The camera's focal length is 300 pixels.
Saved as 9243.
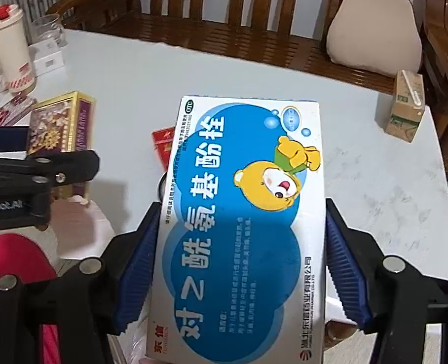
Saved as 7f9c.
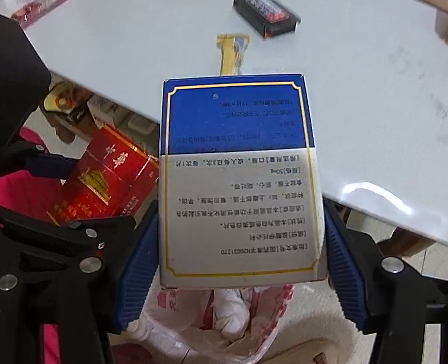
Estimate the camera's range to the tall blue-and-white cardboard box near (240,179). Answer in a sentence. I'd say 10.8 centimetres.
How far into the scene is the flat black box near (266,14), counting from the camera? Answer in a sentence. That's 34.2 centimetres.
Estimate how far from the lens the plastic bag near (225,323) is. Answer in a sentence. I'd estimate 60.5 centimetres.
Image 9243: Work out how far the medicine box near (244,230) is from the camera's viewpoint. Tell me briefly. About 10.4 centimetres from the camera.
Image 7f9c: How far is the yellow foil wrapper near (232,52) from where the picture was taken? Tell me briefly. Maybe 29.1 centimetres.
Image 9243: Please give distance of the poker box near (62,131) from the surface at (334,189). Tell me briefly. Roughly 34.7 centimetres in a straight line.
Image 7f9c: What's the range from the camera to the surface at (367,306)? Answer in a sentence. I'd estimate 6.6 centimetres.
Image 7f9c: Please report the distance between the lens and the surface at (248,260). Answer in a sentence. It's 10.2 centimetres away.
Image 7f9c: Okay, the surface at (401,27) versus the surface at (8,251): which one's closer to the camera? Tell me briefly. The surface at (8,251), by the look of it.
